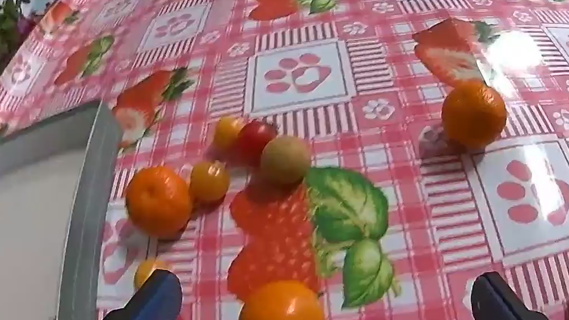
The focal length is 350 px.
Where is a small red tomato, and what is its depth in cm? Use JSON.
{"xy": [256, 134], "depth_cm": 19.5}
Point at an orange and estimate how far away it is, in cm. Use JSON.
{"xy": [281, 318], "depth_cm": 12.7}
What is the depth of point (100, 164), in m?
0.208
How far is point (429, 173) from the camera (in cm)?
18.7
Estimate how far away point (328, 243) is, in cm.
17.4
